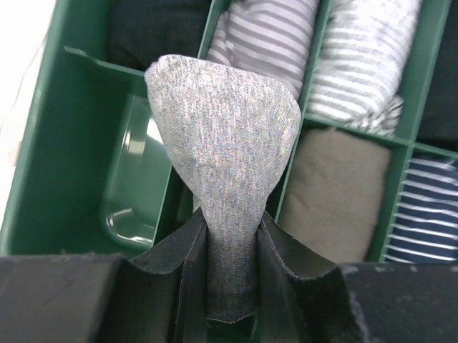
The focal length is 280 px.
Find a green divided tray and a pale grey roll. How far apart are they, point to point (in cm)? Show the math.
Green divided tray: at (97, 187), depth ≈ 18.8 cm
Pale grey roll: at (262, 36), depth ≈ 14.7 cm
Gap in the image plane ≈ 13.4 cm
Depth gap = 18.8 − 14.7 = 4.1 cm
Distance = √(gap in the image plane² + depth gap²) = √(13.4² + 4.1²) = 14.0 cm
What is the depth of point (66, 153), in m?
0.144
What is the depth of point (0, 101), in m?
0.197
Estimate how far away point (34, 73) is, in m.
0.201
